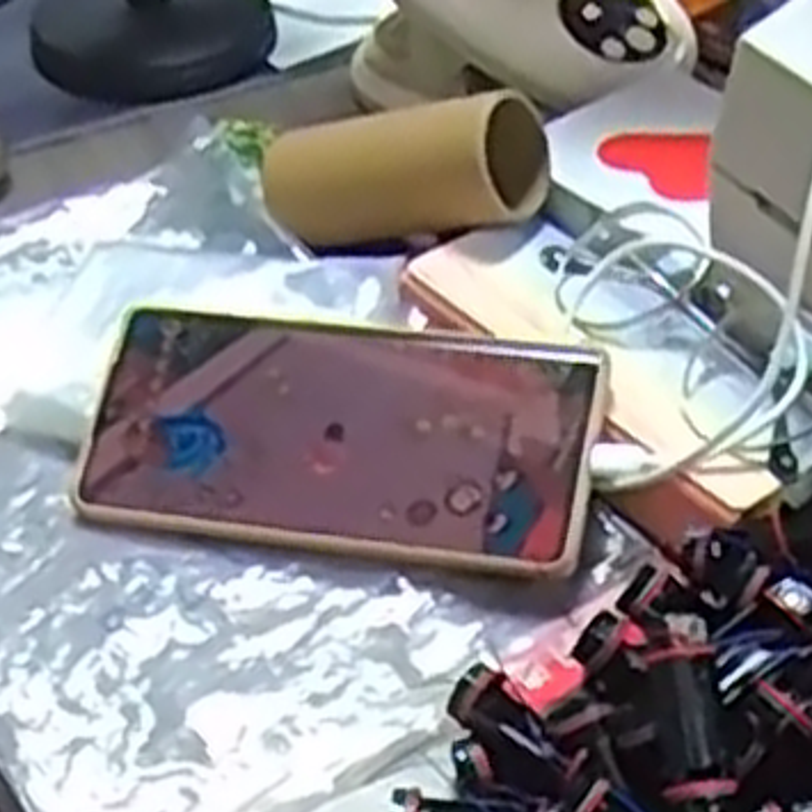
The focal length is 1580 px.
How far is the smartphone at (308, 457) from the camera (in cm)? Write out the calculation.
Opposite edges: (92, 416), (588, 471)
Actual span parallel to the image plane ≈ 15.6 cm
Apparent span = √((588 - 92)² + (471 - 416)²) = 499 px
Depth = focal length · actual span / apparent span = 1580 · 15.6 / 499 = 49.4 cm
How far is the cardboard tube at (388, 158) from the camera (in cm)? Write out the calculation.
Opposite edges: (264, 202), (549, 149)
Actual span parallel to the image plane ≈ 10.4 cm
Apparent span = √((549 - 264)² + (202 - 149)²) = 290 px
Depth = focal length · actual span / apparent span = 1580 · 10.4 / 290 = 56.7 cm
